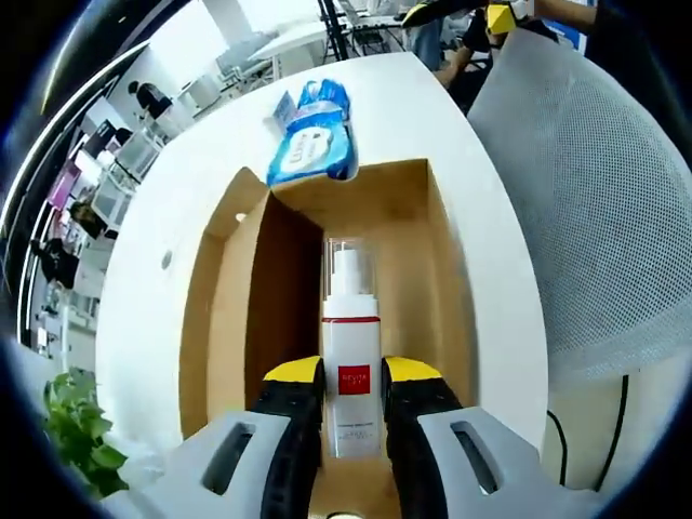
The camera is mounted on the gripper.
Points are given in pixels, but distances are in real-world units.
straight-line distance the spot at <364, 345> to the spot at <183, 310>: 35 centimeters
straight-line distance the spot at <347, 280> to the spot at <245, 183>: 17 centimeters
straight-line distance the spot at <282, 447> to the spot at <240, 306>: 15 centimeters
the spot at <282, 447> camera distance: 4 centimeters
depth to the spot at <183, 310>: 29 centimeters
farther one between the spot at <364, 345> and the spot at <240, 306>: the spot at <240, 306>
